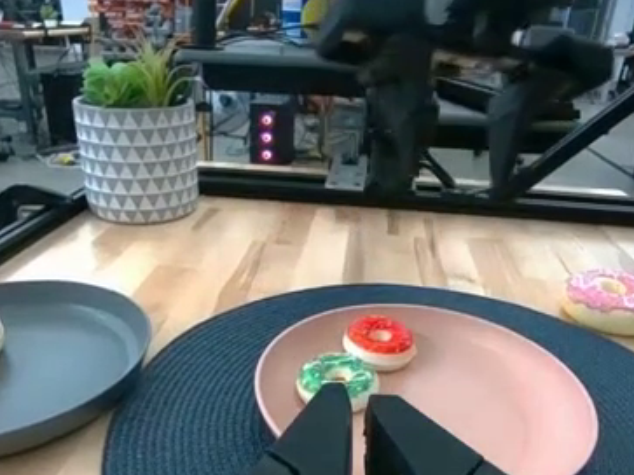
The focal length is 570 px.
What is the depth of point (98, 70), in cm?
66.7
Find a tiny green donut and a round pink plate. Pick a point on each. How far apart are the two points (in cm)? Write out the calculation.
Tiny green donut: at (336, 367), depth ≈ 36.3 cm
Round pink plate: at (491, 386), depth ≈ 37.5 cm
Offset in the image plane ≈ 10.5 cm
Depth offset = 37.5 − 36.3 = 1.2 cm
Straight-line distance = √(offset in the image plane² + depth offset²) = √(10.5² + 1.2²) = 10.6 cm
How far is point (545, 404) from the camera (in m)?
0.346
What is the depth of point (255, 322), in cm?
46.5
